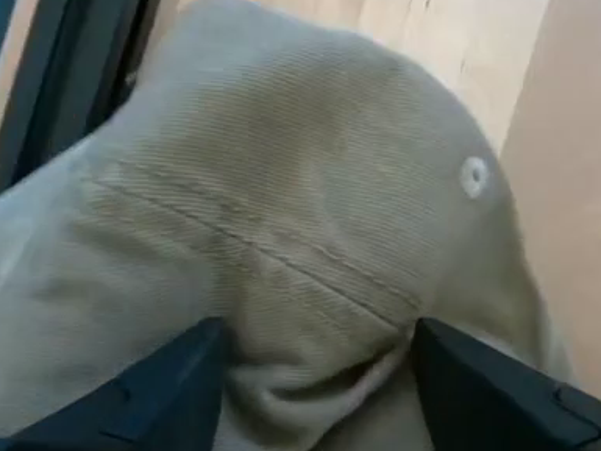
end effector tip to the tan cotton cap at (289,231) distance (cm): 2.6
